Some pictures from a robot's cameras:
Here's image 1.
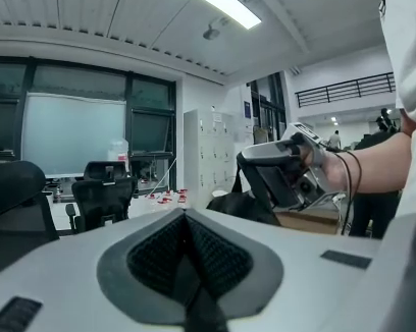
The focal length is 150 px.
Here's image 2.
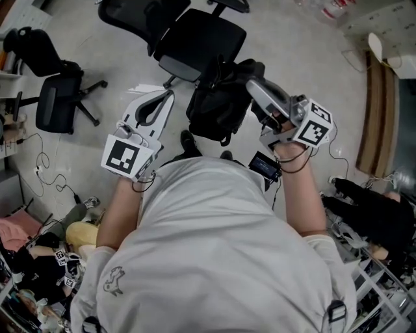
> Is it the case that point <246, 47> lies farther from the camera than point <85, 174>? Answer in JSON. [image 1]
{"value": true}
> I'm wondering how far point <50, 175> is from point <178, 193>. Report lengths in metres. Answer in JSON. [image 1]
{"value_m": 2.04}
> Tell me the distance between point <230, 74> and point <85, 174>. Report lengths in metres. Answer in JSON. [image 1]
{"value_m": 3.49}
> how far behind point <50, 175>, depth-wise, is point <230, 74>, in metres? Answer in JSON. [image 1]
{"value_m": 1.62}
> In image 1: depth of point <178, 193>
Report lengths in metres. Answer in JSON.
{"value_m": 2.53}
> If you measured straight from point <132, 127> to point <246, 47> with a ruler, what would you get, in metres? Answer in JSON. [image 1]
{"value_m": 2.45}
